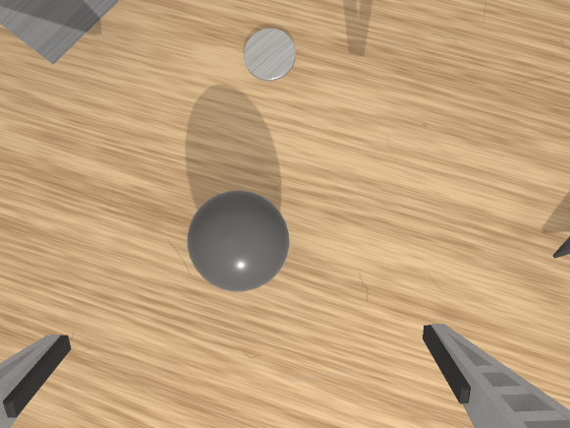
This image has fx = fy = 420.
- sideways move needed to align with the coin?
- Something like 0.2 inches right.
- How should the jaws travel relative to themselves to get to the ball?
- Approximately 0.2 inches left, 0.5 inches up and 1.6 inches forward.
- how much do i slide the jaws over and up or down so they're lined up on pixel [437, 102]
- 3.1 inches right and 2.2 inches up, then it's aligned.
- In the robot's wrist image, does the tool tip move up or down to aim at the coin?
- Direction: up.
